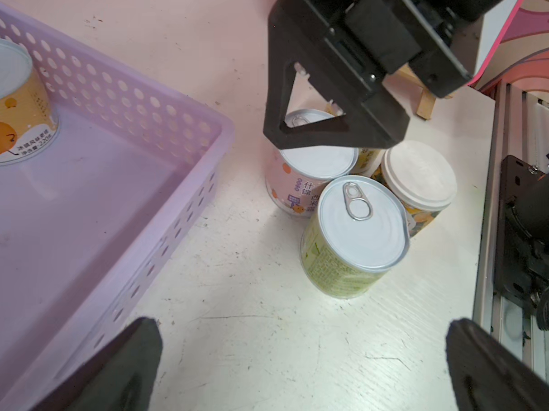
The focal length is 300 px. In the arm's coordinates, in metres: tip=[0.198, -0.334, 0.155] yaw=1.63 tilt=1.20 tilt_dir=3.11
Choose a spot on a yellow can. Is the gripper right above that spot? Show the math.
Yellow can: at (356, 235)
Spot straight below the gripper: (253, 394)
Offset right in the image ≈ 0.059 m
Offset up in the image ≈ 0.084 m
Image right, in the arm's axes = (cos(yaw), sin(yaw)) = (cos(1.63), sin(1.63)) = (-0.059, 0.998)
Image up, in the arm's axes = (-sin(yaw), cos(yaw)) = (-0.998, -0.059)
Move = offset right × image right + offset up × image up = 0.059 × (-0.059, 0.998) + 0.084 × (-0.998, -0.059) = (-0.087, 0.054) m
Goal = tip + move = (0.198, -0.334) + (-0.087, 0.054) = (0.111, -0.280) m
Length of the move = √((-0.087)² + 0.054²) = 0.102 m
Lined up (within 0.02 m)? 0.102 ≥ 0.02, so no
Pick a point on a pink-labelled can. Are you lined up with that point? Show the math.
Pink-labelled can: at (302, 169)
Spot straight below the gripper: (253, 394)
Offset right in the image ≈ 0.019 m
Offset up in the image ≈ 0.132 m
Image right, in the arm's axes = (cos(yaw), sin(yaw)) = (cos(1.63), sin(1.63)) = (-0.059, 0.998)
Image up, in the arm's axes = (-sin(yaw), cos(yaw)) = (-0.998, -0.059)
Move = offset right × image right + offset up × image up = 0.019 × (-0.059, 0.998) + 0.132 × (-0.998, -0.059) = (-0.133, 0.011) m
Goal = tip + move = (0.198, -0.334) + (-0.133, 0.011) = (0.065, -0.323) m
Length of the move = √((-0.133)² + 0.011²) = 0.133 m
Lined up (within 0.02 m)? 0.133 ≥ 0.02, so no
